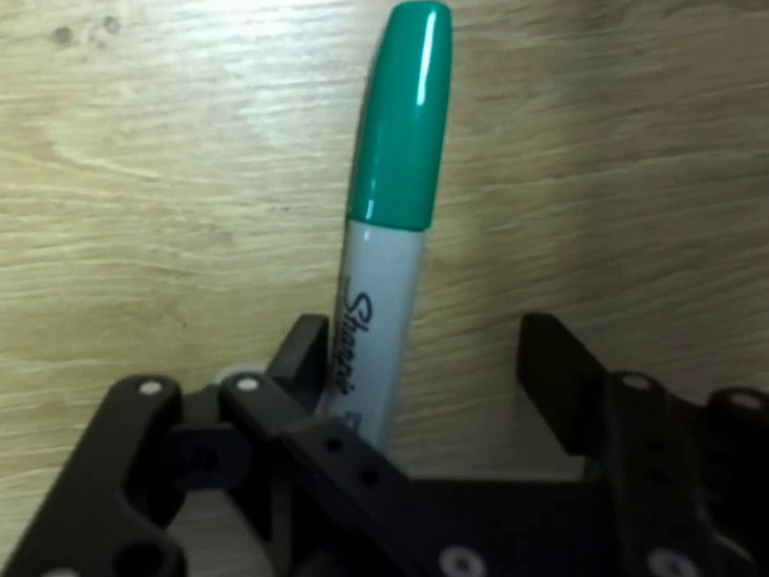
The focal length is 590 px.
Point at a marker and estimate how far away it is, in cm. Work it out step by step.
Location: (409, 85)
Edges: (347, 216), (428, 228)
Span in the image = √((428 - 347)² + (228 - 216)²) = 82 px
True span ≈ 2.1 cm
Depth = focal length × true span / span in the image = 590 × 2.1 / 82 = 15.1 cm
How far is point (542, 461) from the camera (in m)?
0.183
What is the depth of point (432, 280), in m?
0.168
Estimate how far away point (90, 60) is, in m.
0.148
